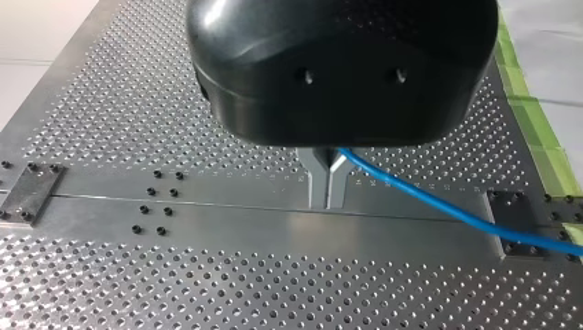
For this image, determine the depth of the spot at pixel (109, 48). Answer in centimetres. 77.1 centimetres
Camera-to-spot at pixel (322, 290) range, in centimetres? 47.2 centimetres
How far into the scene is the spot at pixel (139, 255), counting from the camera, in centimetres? 49.5 centimetres
